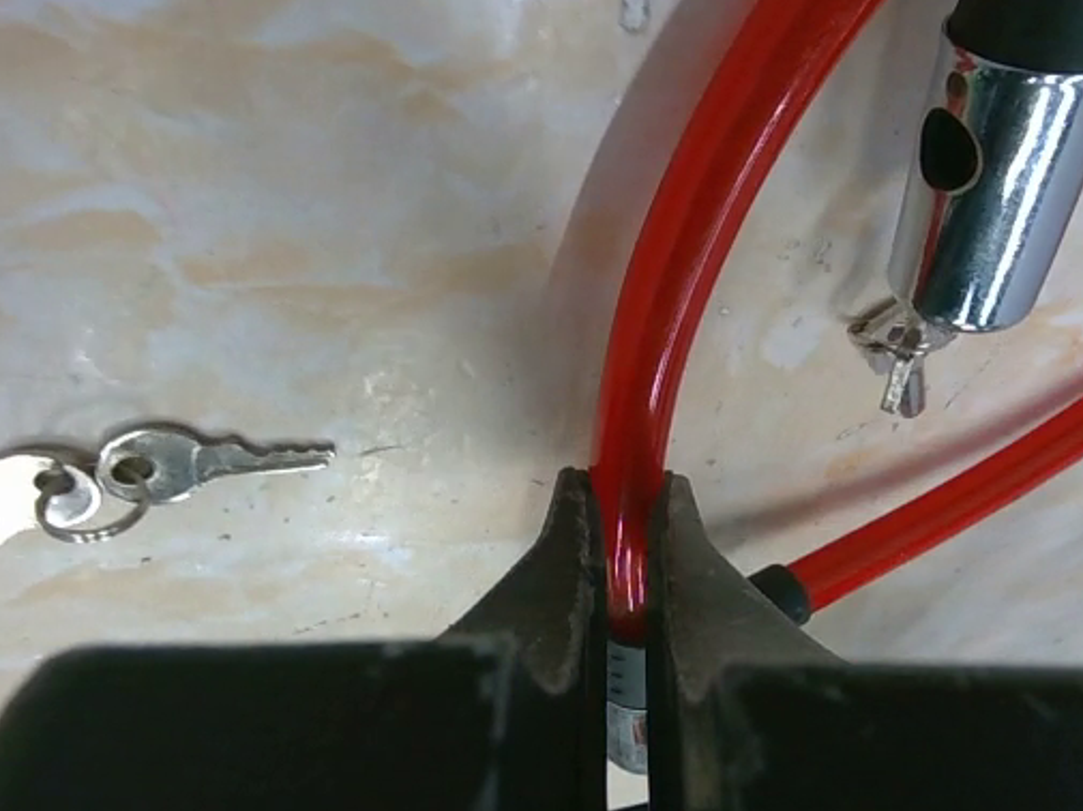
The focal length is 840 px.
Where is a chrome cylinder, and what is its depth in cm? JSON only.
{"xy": [1011, 138], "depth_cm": 10.6}
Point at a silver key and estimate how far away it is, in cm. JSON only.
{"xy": [5, 485], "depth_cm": 11.6}
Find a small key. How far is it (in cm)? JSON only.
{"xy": [172, 460], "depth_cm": 12.3}
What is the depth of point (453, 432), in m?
0.143
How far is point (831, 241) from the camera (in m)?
0.142
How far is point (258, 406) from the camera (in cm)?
12.4
